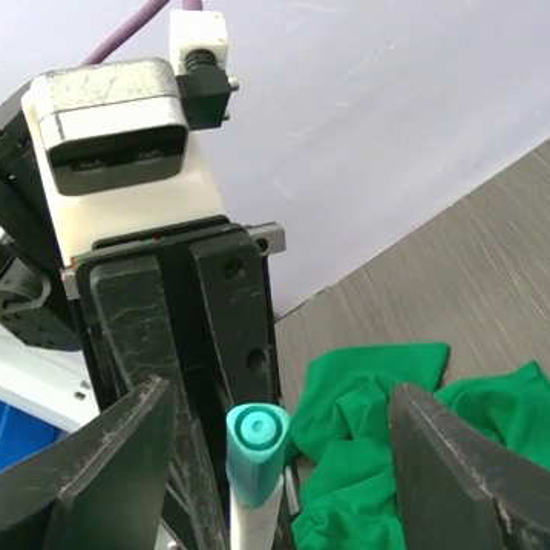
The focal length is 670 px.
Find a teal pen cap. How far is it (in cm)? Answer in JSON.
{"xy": [256, 420], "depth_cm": 13.5}
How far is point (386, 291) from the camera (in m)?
0.722
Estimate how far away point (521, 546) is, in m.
0.067
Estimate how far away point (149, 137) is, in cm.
19.6
